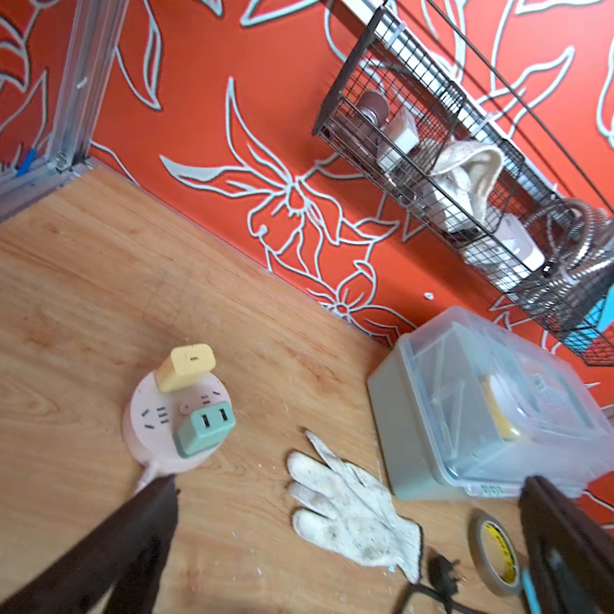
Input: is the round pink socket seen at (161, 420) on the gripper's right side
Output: No.
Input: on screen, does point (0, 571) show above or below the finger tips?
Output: Point (0, 571) appears below the finger tips in the 2D image.
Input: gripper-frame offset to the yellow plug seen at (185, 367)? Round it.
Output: In gripper coordinates, the offset from the fingertips to the yellow plug seen at (185, 367) is 15 centimeters to the left, 12 centimeters down and 21 centimeters forward.
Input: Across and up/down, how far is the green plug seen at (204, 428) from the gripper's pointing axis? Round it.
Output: To line the gripper up with the green plug seen at (204, 428) in its own frame, it should move 12 centimeters to the left and 15 centimeters down.
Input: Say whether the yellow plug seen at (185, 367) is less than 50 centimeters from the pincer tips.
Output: Yes.
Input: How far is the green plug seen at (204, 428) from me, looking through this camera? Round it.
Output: 31 centimeters.
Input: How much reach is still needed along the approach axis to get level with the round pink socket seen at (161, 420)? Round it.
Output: Approx. 18 centimeters.
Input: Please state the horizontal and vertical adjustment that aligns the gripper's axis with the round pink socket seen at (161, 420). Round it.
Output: You'd move 17 centimeters to the left and 16 centimeters down.
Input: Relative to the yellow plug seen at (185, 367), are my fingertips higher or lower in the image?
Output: In the image, the fingertips appear lower than the yellow plug seen at (185, 367).
